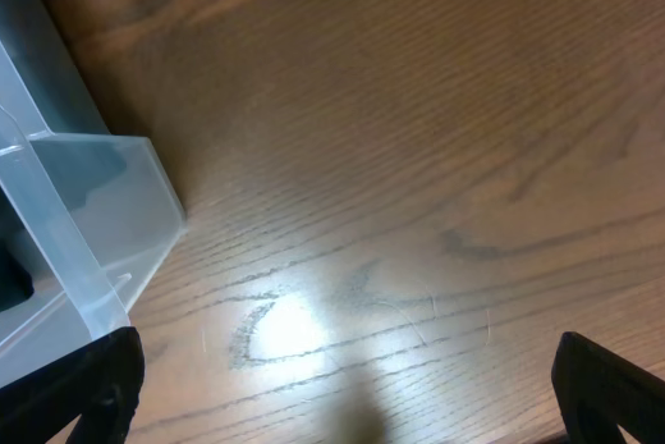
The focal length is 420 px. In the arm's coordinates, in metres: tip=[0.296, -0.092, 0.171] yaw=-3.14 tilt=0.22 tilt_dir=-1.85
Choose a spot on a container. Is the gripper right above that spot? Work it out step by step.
Container: pixel (86, 264)
Going straight down, the gripper lands at: (331, 206)
Error right in the picture ≈ -0.077 m
Error up in the picture ≈ 0.011 m (as if seen from straight overhead; perspective puts the point's pixel below the landing spot)
Picture right, in the arm's axes = (cos(yaw), sin(yaw)) = (cos(-3.14), sin(-3.14)) = (-1.000, -0.002)
Picture up, in the arm's axes = (-sin(yaw), cos(yaw)) = (0.002, -1.000)
Move = error right × picture right + error up × picture up = -0.077 × (-1.000, -0.002) + 0.011 × (0.002, -1.000) = (0.077, -0.011) m
Target = tip + move = (0.296, -0.092) + (0.077, -0.011) = (0.373, -0.103) m
Distance to move = √(0.077² + (-0.011)²) = 0.078 m
Lined up (within 0.02 m)? 0.078 ≥ 0.02, so no
